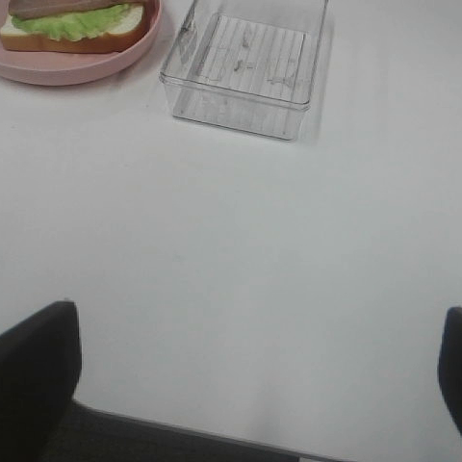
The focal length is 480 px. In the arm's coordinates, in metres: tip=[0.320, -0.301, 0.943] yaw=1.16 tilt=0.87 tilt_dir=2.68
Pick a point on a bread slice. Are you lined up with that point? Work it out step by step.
Bread slice: pixel (120, 38)
Spot straight below the gripper: (236, 424)
Gap right in the picture ~ -0.120 m
Gap up in the picture ~ 0.347 m
Picture right, in the arm's axes = (cos(yaw), sin(yaw)) = (cos(1.16), sin(1.16)) = (0.399, 0.917)
Picture up, in the arm's axes = (-sin(yaw), cos(yaw)) = (-0.917, 0.399)
Move = gap right * picture right + gap up * picture up = -0.120 * (0.399, 0.917) + 0.347 * (-0.917, 0.399) = (-0.366, 0.028) m
New position = tip + move = (0.320, -0.301) + (-0.366, 0.028) = (-0.046, -0.273) m
Length of the move = sqrt((-0.366)**2 + 0.028**2) = 0.367 m
Lined up (within 0.02 m)? 0.367 >= 0.02, so no
